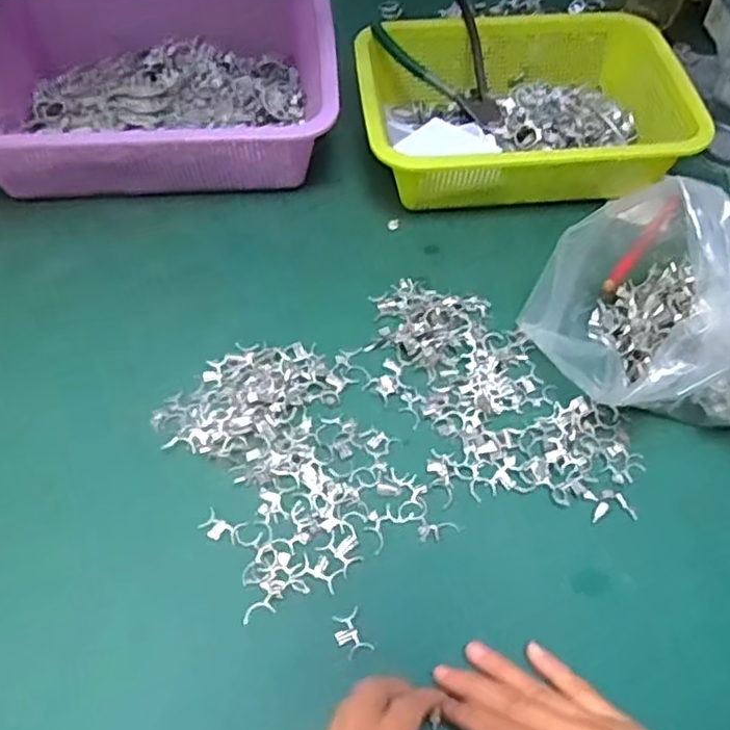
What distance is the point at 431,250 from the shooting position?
58.0cm

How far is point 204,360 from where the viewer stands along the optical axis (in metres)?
0.507

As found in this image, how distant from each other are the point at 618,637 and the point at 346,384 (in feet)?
0.760

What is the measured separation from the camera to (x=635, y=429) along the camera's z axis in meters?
0.467

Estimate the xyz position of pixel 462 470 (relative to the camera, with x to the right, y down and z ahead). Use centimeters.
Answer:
(6.2, 6.7, 45.1)

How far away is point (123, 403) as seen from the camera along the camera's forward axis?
482 millimetres

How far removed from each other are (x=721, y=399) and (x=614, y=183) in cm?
23.5

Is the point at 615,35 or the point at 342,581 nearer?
the point at 342,581

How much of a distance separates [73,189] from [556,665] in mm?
498

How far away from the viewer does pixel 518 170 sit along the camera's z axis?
57.6 cm

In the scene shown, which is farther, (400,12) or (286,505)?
(400,12)

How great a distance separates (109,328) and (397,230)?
0.774 ft

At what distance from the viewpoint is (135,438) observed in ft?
1.531

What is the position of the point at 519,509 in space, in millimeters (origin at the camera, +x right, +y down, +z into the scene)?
(96, 89, 437)

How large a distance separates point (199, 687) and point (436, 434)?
0.205 m

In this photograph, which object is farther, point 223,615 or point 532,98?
point 532,98

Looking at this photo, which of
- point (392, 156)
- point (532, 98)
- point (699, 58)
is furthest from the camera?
point (699, 58)

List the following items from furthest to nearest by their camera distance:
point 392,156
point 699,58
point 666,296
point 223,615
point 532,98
1. point 699,58
2. point 532,98
3. point 392,156
4. point 666,296
5. point 223,615

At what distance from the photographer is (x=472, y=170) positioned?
0.566 meters

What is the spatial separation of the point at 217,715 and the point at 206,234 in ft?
1.186

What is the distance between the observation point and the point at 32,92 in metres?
0.645

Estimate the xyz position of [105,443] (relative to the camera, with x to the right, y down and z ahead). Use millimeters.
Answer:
(-168, 51, 467)

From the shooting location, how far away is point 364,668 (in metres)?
0.383
